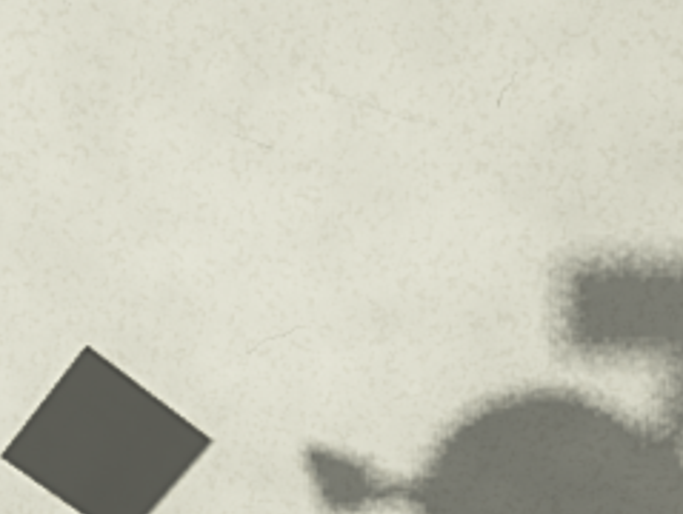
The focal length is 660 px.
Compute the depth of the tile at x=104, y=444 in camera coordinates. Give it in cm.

Somewhere near 25.0 centimetres.

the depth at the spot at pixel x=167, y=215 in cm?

It's 24.1 centimetres away.

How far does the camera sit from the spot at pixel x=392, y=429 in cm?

The camera is 25.5 centimetres from the spot at pixel x=392, y=429.

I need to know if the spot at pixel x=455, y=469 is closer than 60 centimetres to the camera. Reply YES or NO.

YES

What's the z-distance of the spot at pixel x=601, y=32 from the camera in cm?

23.4 centimetres from the camera.

